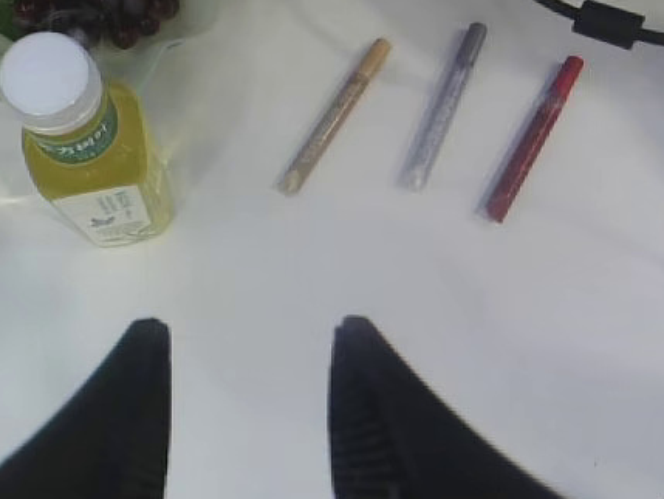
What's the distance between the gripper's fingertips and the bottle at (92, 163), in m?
0.253
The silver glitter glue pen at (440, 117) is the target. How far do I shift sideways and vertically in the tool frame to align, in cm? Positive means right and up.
13.2, -7.8
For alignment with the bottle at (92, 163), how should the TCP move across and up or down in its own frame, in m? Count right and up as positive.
-0.072, -0.054
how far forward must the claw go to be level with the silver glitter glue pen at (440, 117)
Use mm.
390
